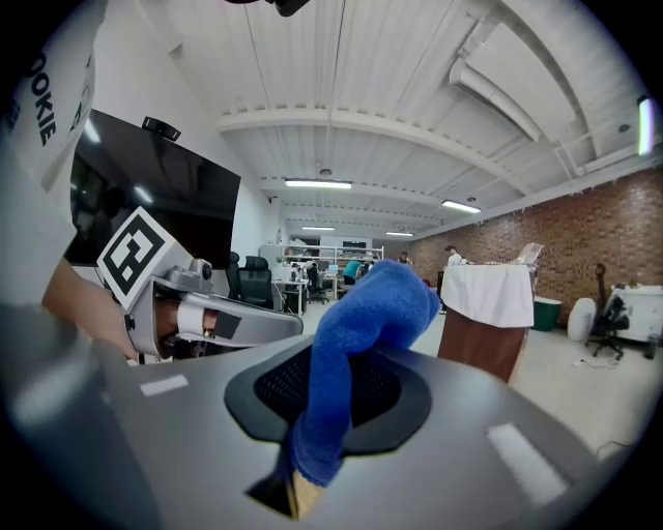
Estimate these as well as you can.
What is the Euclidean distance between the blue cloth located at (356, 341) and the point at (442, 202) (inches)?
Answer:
The distance is about 151.3 in.
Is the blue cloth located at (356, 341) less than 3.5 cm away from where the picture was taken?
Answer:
No.
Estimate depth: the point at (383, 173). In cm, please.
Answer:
274.6 cm or so.
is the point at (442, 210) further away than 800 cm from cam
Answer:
No.
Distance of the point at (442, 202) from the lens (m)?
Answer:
It's 2.837 m away.
